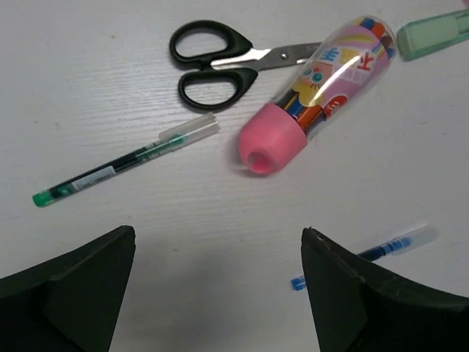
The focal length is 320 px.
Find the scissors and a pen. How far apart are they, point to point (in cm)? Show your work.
Scissors: at (236, 64), depth ~ 24.1 cm
Pen: at (204, 126), depth ~ 23.8 cm
Gap across the image ~ 5.4 cm
Depth gap = 24.1 - 23.8 = 0.3 cm
Total distance = sqrt(gap across the image**2 + depth gap**2) = sqrt(5.4**2 + 0.3**2) = 5.4 cm
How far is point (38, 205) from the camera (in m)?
0.22
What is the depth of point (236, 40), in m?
0.23
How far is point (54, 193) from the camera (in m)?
0.22
